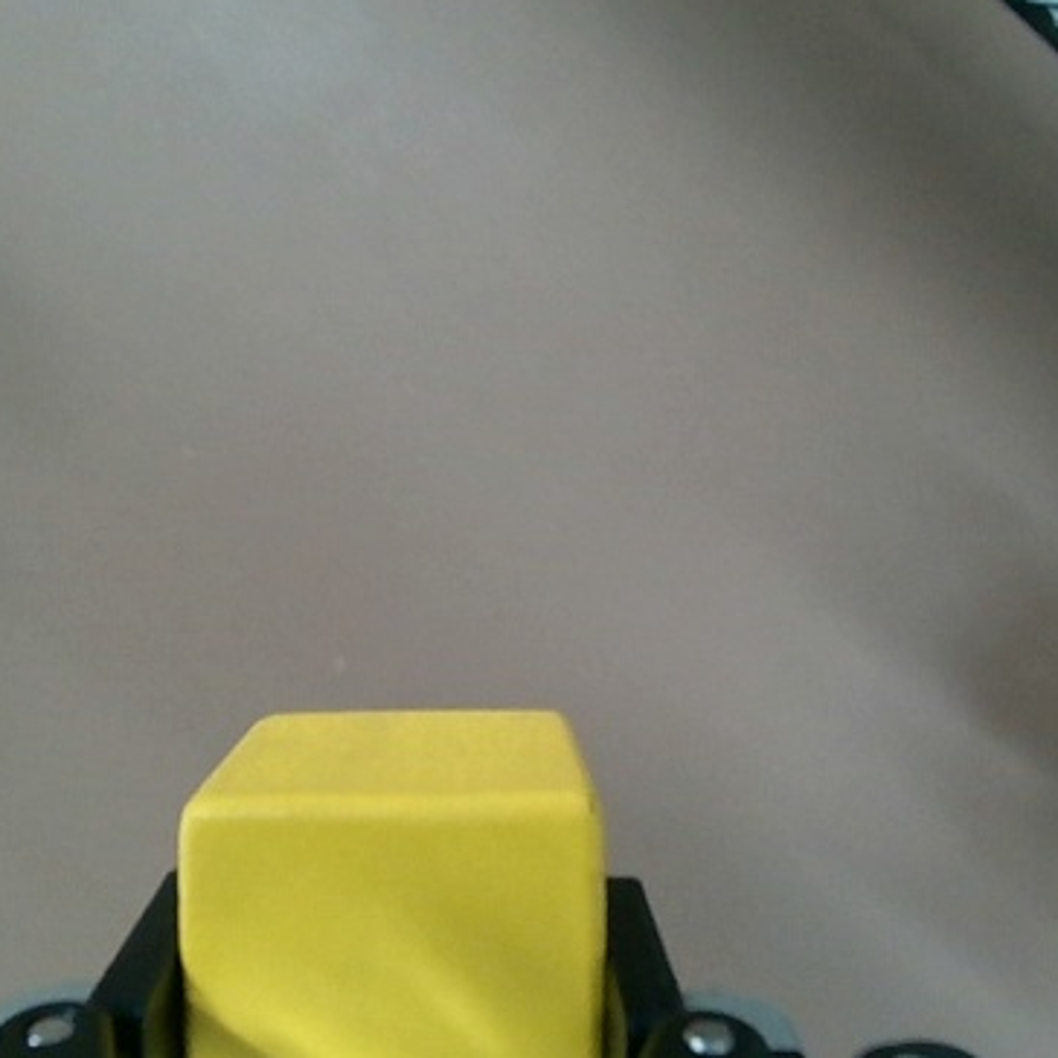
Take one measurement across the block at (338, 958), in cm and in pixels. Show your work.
Actual span ≈ 5.1 cm
Edge pixels: (185, 961), (604, 955)
Apparent span = √((604 − 185)² + (961 − 955)²) = 419 px
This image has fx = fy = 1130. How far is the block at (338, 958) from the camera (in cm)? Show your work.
Depth = focal length × actual span ÷ apparent span = 1130 × 5.1 ÷ 419 = 13.8 cm
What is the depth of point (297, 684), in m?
0.58
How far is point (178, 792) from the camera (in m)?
0.59
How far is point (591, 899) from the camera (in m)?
0.14
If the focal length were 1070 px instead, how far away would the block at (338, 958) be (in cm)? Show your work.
Depth = focal length × actual span ÷ apparent span = 1070 × 5.1 ÷ 419 = 13.0 cm
